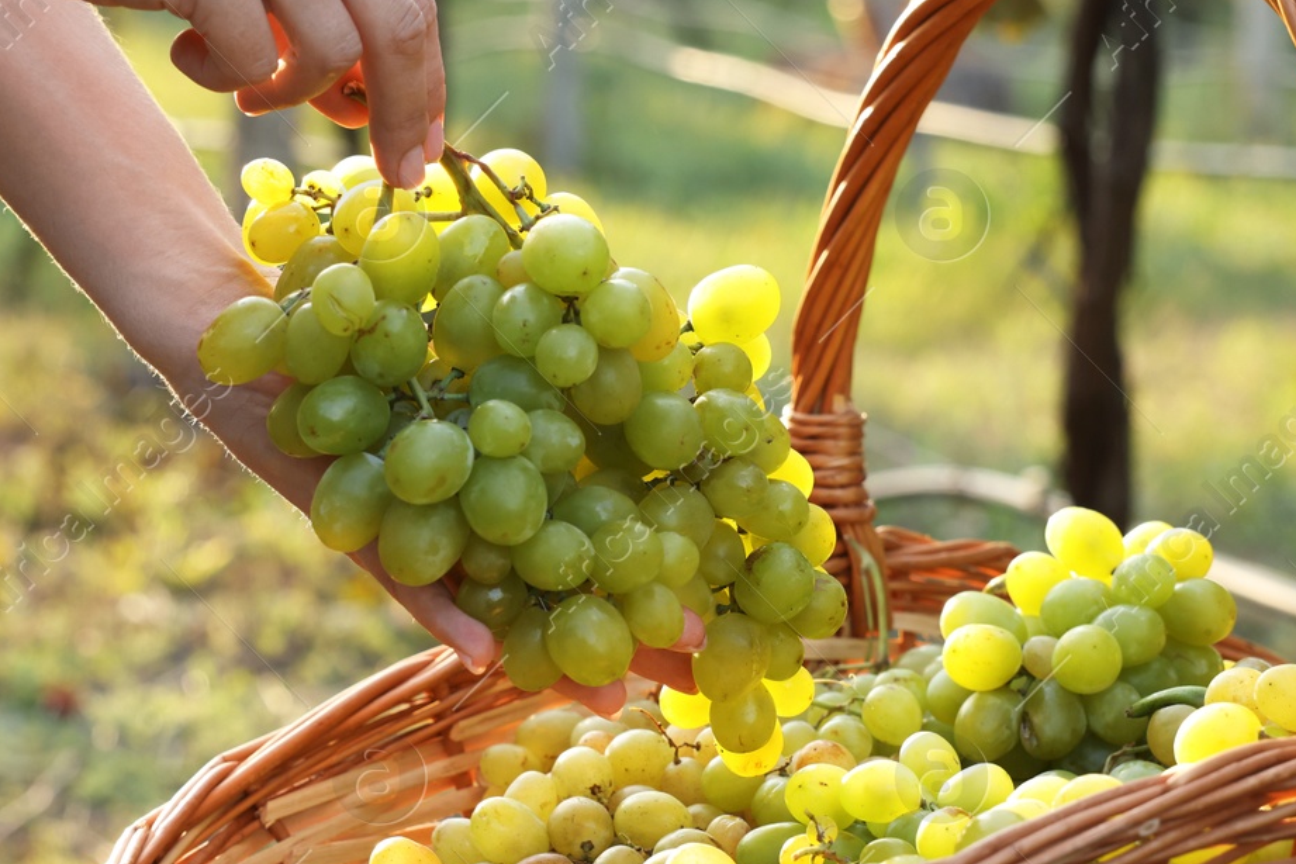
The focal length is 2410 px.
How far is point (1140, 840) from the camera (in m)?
0.557
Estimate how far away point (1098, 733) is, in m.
0.722
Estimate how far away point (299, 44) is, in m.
0.586
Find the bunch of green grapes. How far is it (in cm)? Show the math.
Pixel: (534, 421)
Edge pixels: (245, 182), (822, 636)
Size in the image = sqrt((822 - 245)**2 + (636 - 182)**2) = 734 px
True size ~ 20.0 cm
Depth = focal length * true size / size in the image = 2410 * 20.0 / 734 = 65.7 cm
